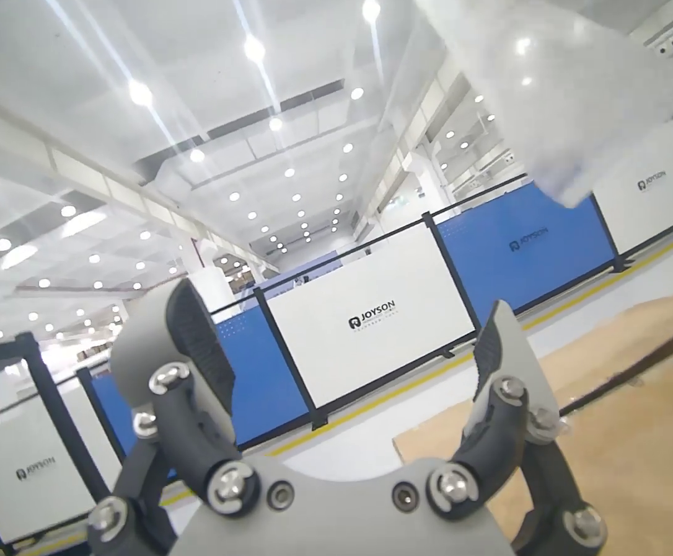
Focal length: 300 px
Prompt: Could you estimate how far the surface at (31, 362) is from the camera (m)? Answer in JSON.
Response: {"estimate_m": 0.4}

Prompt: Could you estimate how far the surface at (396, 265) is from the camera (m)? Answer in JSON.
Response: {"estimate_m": 2.3}

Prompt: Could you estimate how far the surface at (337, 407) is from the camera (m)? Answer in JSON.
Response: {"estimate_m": 2.3}

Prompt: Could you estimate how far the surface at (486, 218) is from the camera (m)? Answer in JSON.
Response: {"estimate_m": 2.3}

